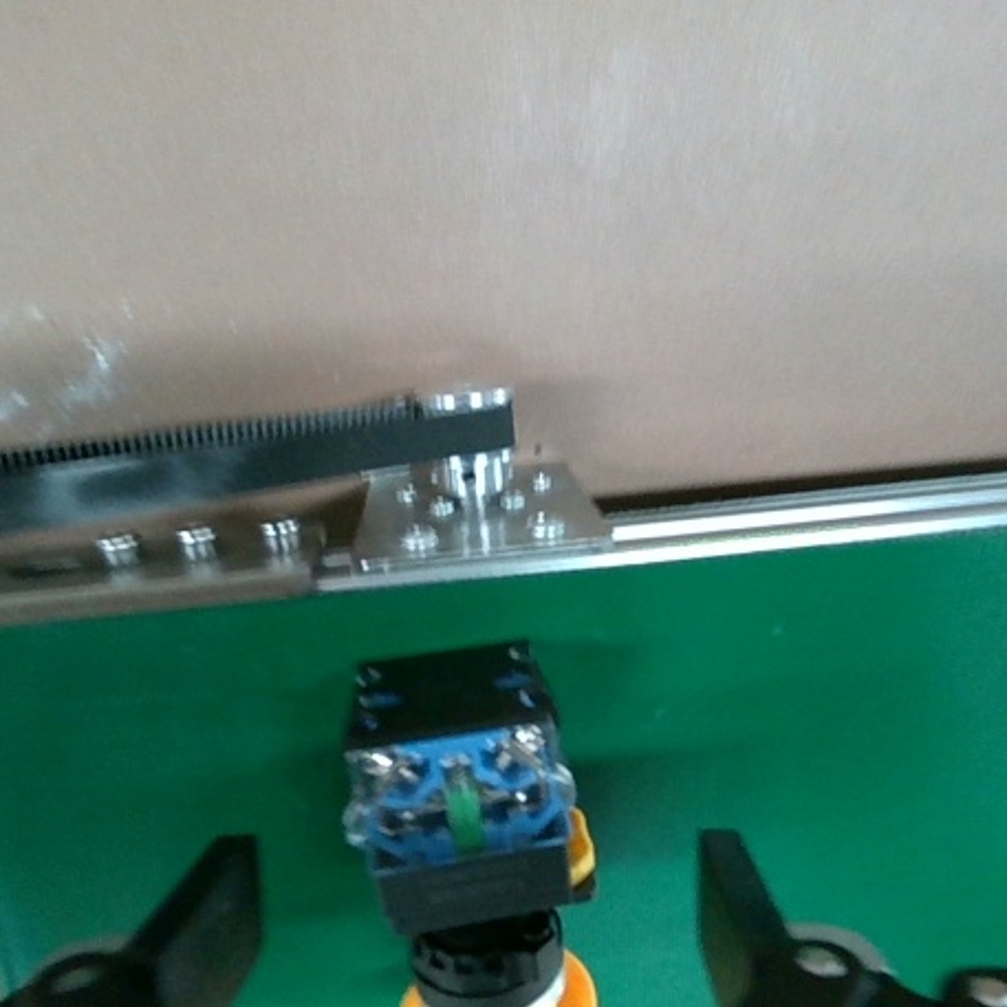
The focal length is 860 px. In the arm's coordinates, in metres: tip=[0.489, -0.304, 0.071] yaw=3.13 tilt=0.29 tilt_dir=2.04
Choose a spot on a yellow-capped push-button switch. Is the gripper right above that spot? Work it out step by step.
Yellow-capped push-button switch: at (466, 829)
Going straight down, the gripper lands at: (482, 861)
Offset right in the image ≈ -0.003 m
Offset up in the image ≈ 0.023 m
Image right, in the arm's axes = (cos(yaw), sin(yaw)) = (cos(3.13), sin(3.13)) = (-1.000, 0.012)
Image up, in the arm's axes = (-sin(yaw), cos(yaw)) = (-0.012, -1.000)
Move = offset right × image right + offset up × image up = -0.003 × (-1.000, 0.012) + 0.023 × (-0.012, -1.000) = (0.003, -0.023) m
Target = tip + move = (0.489, -0.304) + (0.003, -0.023) = (0.492, -0.327) m
Distance to move = √(0.003² + (-0.023)²) = 0.023 m
Lined up (within 0.02 m)? 0.023 ≥ 0.02, so no
